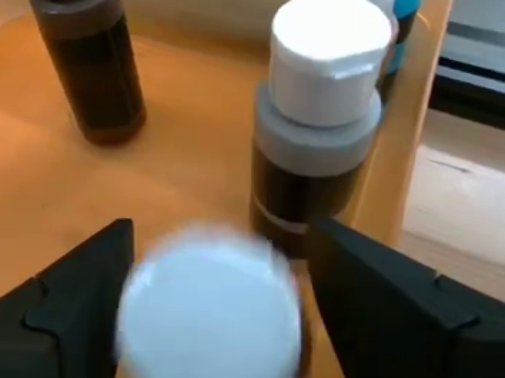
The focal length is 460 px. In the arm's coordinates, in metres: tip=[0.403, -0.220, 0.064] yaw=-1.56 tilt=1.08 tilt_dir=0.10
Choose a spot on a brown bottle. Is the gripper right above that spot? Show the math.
Brown bottle: at (79, 10)
Where the gripper would land: (248, 339)
Offset right in the image ≈ -0.049 m
Offset up in the image ≈ 0.092 m
Image right, in the arm's axes = (cos(yaw), sin(yaw)) = (cos(-1.56), sin(-1.56)) = (0.011, -1.000)
Image up, in the arm's axes = (-sin(yaw), cos(yaw)) = (1.000, 0.011)
Move = offset right × image right + offset up × image up = -0.049 × (0.011, -1.000) + 0.092 × (1.000, 0.011) = (0.091, 0.050) m
New position = tip + move = (0.403, -0.220) + (0.091, 0.050) = (0.494, -0.170) m
Length of the move = √(0.091² + 0.050²) = 0.104 m
Lined up (within 0.02 m)? 0.104 ≥ 0.02, so no
